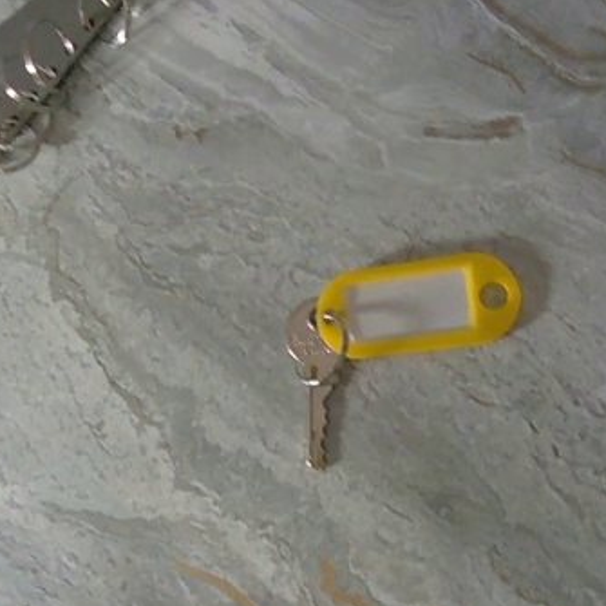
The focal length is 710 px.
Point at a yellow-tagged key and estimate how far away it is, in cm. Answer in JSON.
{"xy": [451, 301], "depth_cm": 16.7}
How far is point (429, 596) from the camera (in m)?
0.158
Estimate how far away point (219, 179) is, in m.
0.200
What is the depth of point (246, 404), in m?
0.184
